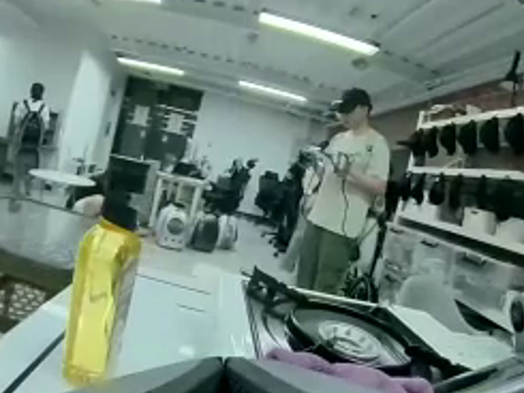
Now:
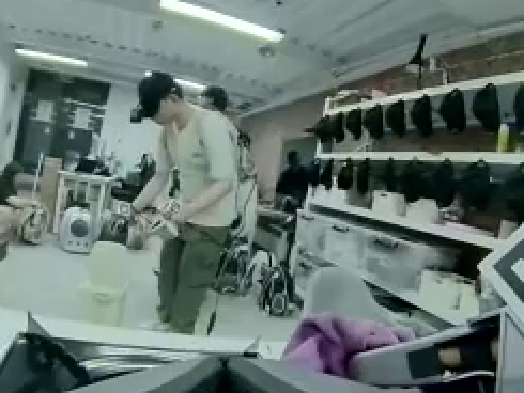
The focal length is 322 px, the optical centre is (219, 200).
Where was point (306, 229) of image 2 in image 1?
[395, 242]
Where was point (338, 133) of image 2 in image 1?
[432, 147]
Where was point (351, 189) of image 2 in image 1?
[443, 204]
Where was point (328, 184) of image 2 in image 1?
[419, 198]
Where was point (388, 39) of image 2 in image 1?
[481, 53]
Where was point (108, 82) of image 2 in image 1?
[201, 90]
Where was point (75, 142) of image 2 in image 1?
[169, 145]
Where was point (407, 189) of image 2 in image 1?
[498, 207]
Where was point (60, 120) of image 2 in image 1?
[155, 124]
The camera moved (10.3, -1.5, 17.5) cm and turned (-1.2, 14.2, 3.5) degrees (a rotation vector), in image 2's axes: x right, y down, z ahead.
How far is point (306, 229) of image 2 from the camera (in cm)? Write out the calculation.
Same point in image 1: (395, 242)
Lens distortion: too large to triangulate
Depth by eye ≈ 288.4 cm
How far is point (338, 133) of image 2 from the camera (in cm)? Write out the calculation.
Same point in image 1: (432, 147)
Lens distortion: too large to triangulate
Depth by eye ≈ 279.7 cm
